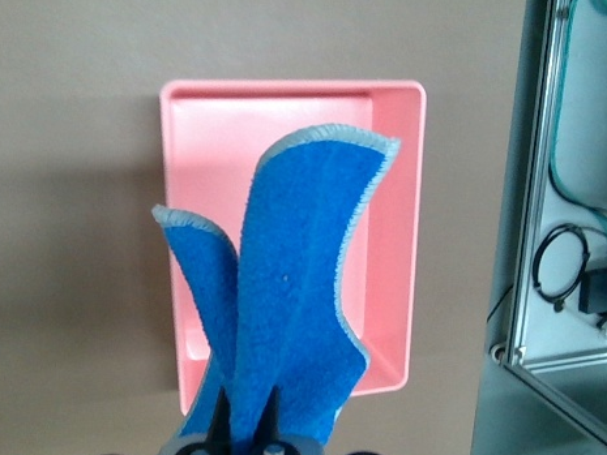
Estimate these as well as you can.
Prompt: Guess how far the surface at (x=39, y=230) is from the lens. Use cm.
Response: 50.0 cm.

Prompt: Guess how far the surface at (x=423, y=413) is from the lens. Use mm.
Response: 700 mm.

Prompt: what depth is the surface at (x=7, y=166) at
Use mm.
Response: 478 mm.

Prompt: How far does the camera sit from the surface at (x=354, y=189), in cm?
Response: 15.3 cm.

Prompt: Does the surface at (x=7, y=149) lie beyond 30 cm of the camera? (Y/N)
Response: Y.

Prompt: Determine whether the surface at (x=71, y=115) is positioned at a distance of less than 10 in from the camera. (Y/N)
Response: N.

